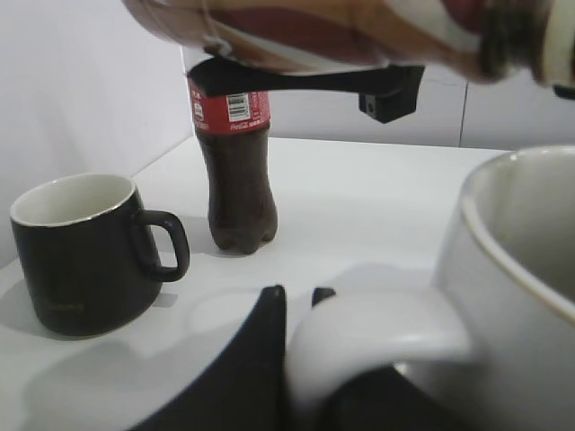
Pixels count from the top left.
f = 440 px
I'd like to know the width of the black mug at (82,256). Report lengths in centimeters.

It's about 10.5 cm across.

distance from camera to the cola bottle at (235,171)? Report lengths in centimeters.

Around 35.3 cm.

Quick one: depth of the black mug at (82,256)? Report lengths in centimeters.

It's about 28.2 cm away.

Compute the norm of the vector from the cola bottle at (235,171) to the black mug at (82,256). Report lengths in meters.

Best guess: 0.128 m.

